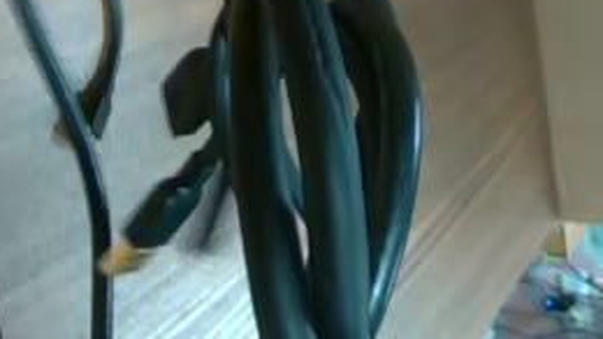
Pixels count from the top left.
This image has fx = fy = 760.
The estimated depth of the surface at 446,328 from the camera is 0.695 meters.
The distance from the camera to the surface at 520,91 is 0.843 meters.
The actual distance between the surface at 325,98 and the surface at 12,333 is close to 0.293 meters.
Seen from the camera, the surface at 325,98 lies at a depth of 0.086 meters.
Between the surface at 471,198 and the surface at 1,212, the object deeper in the scene is the surface at 471,198.
The Euclidean distance from the surface at 471,198 to the surface at 1,212 measures 0.501 meters.
